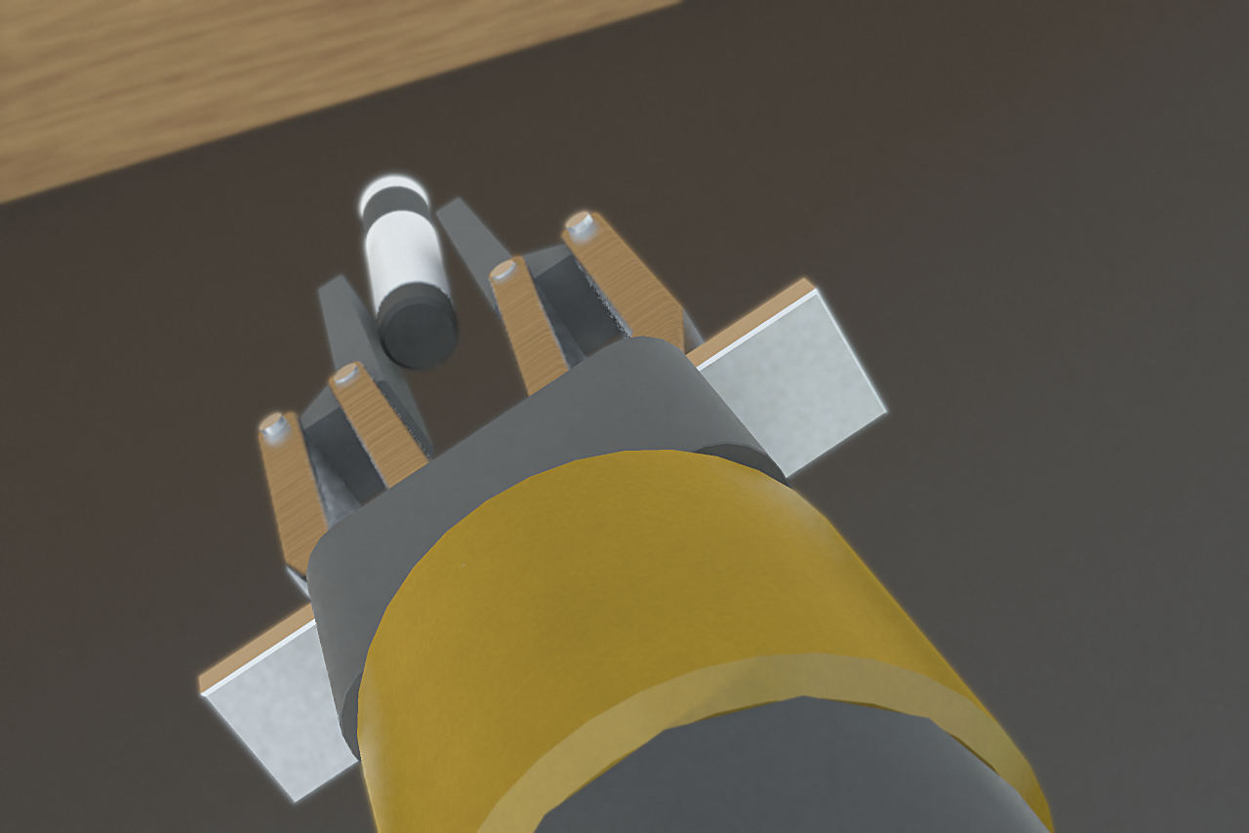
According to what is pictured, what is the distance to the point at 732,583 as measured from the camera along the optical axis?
19.0 cm

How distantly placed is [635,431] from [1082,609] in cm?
156.6

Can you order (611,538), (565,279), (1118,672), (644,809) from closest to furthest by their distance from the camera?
(644,809) → (611,538) → (565,279) → (1118,672)

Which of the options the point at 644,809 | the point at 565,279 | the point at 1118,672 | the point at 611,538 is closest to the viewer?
the point at 644,809

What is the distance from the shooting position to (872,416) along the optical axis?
0.901ft

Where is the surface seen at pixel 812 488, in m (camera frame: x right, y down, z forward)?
(0.181, 0.069, 1.887)

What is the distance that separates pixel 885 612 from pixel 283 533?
12.4 centimetres

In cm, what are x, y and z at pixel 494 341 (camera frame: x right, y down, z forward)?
(-14.0, -8.0, 210.2)

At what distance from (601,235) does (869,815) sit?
0.176 meters

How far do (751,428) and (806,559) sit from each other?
71 mm

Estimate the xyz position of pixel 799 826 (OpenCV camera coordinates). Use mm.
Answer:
(14, 33, 158)

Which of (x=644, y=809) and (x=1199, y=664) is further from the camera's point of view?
(x=1199, y=664)

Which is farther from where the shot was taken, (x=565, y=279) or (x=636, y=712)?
(x=565, y=279)

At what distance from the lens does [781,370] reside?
26.8 centimetres

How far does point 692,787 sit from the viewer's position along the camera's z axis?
0.165 meters

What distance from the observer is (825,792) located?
16.2cm

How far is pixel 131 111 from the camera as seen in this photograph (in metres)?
2.401

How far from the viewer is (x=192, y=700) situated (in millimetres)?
1685

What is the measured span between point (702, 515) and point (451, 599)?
28 mm

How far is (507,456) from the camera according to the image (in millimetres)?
249

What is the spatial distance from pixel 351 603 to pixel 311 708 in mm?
35

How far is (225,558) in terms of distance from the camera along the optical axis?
6.013ft
